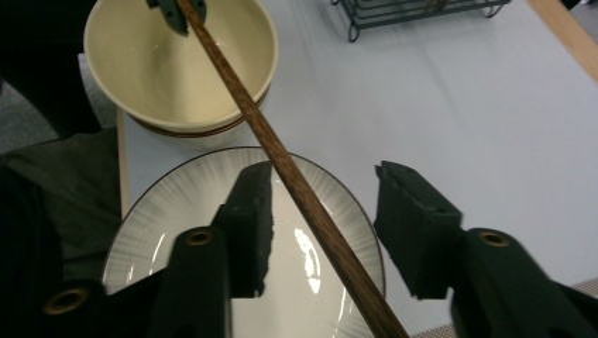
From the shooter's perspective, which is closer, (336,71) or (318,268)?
(318,268)

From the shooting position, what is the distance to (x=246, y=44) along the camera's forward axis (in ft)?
0.803

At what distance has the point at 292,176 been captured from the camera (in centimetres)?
8.9

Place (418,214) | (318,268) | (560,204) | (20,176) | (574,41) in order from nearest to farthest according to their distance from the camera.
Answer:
(418,214) < (318,268) < (560,204) < (20,176) < (574,41)

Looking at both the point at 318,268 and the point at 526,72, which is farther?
the point at 526,72

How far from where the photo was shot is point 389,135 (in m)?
0.296

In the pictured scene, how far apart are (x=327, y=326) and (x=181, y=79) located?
22.0 centimetres

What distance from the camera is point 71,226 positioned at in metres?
0.315

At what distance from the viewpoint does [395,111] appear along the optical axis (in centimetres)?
30.9

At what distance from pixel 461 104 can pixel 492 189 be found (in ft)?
0.310

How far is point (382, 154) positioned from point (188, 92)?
181 mm

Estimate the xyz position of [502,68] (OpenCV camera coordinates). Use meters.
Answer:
(0.234, -0.115, 0.346)

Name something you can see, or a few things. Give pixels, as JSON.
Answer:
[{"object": "chopstick", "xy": [282, 162]}]

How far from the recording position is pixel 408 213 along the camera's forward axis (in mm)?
82

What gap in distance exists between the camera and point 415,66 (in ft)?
1.102

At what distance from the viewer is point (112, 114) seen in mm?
1041

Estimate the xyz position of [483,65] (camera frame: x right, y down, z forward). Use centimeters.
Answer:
(21.1, -11.8, 34.6)

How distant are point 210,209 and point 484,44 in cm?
36.1
